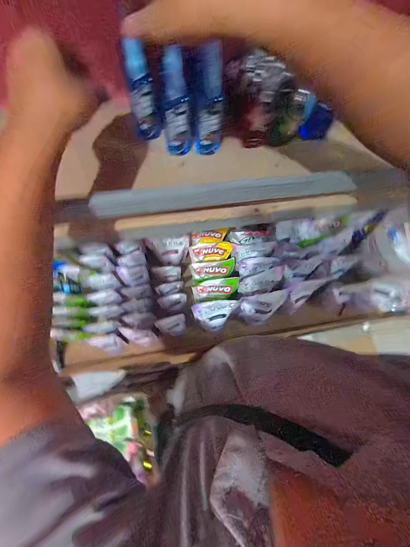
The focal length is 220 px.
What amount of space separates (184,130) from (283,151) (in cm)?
18.9

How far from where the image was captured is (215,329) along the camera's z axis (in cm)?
67.5

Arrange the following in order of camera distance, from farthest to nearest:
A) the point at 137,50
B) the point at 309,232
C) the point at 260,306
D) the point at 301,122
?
the point at 309,232 > the point at 260,306 > the point at 301,122 > the point at 137,50

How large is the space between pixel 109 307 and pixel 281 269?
1.686ft

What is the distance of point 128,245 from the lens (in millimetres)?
720

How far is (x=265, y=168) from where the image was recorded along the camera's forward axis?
0.441 meters

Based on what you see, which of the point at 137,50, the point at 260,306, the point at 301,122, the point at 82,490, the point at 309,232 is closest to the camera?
the point at 82,490

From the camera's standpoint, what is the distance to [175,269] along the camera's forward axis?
698 millimetres

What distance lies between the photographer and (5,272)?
196 mm

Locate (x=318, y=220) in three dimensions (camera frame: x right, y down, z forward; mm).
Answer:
(366, -169, 702)

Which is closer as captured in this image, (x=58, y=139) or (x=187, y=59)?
(x=58, y=139)

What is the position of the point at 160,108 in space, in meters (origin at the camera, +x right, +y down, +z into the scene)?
(-0.077, -0.281, 0.373)

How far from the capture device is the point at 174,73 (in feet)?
1.110

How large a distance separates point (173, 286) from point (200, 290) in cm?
10.2

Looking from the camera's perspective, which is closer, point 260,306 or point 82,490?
point 82,490

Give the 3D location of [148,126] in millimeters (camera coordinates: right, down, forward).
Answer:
(-101, -264, 393)

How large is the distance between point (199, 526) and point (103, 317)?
557mm

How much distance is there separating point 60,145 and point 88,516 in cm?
32.1

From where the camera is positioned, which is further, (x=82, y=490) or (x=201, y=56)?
(x=201, y=56)

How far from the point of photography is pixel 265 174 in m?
0.448

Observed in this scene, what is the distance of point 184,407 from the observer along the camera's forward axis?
52.3cm

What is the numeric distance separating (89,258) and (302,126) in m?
0.638

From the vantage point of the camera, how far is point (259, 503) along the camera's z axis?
156 millimetres
